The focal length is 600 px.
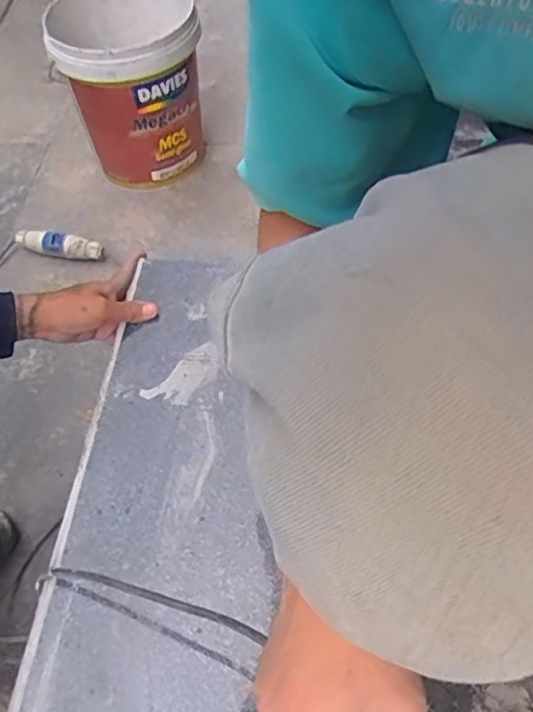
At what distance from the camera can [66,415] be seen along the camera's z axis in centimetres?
105.3

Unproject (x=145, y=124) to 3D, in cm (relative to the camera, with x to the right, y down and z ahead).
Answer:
(-24.6, -45.7, 125.9)

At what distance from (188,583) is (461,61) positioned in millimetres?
409

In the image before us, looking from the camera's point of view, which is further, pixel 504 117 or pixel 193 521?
pixel 193 521

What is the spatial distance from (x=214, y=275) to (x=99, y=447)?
9.63 inches

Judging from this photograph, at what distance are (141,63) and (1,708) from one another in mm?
1095

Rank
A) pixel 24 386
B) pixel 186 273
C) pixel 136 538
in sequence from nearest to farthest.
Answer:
pixel 136 538 → pixel 186 273 → pixel 24 386

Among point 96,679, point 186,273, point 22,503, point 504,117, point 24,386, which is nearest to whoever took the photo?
point 504,117

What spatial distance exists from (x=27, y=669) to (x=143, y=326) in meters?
0.350

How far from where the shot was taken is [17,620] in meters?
0.831

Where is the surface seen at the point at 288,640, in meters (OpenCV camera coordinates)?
(0.011, 0.146, 0.291)

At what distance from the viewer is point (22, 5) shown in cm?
201.7

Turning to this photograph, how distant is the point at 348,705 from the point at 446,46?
0.272m

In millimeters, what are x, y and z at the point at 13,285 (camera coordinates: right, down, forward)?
(-531, -141, 1253)

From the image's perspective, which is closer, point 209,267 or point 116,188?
point 209,267

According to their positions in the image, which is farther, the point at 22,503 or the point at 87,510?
the point at 22,503

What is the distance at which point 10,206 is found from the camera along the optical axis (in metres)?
1.372

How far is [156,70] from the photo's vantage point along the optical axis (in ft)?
3.830

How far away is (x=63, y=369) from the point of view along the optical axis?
1080 mm

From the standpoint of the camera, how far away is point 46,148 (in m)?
1.499

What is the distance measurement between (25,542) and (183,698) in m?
0.572

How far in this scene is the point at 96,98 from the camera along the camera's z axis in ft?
4.005

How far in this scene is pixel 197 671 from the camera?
0.437 metres
